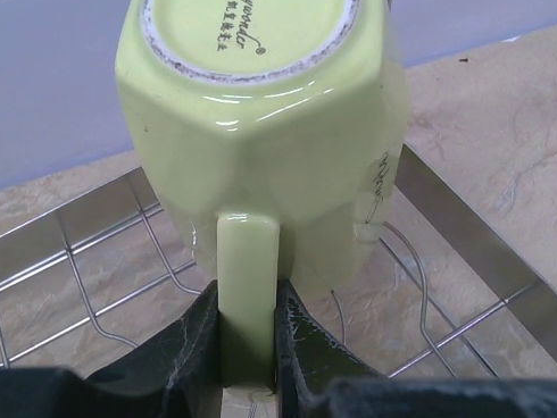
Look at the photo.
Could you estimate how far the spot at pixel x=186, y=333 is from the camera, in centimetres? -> Approximately 9.7 centimetres
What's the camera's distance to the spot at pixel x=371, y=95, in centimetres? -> Approximately 9.6 centimetres
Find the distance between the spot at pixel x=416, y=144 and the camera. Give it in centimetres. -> Approximately 27.4 centimetres
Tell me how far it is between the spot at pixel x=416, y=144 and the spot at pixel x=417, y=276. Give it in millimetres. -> Approximately 88 millimetres
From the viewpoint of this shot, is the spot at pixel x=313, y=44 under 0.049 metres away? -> No
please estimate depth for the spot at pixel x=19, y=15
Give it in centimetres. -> Approximately 22.2 centimetres
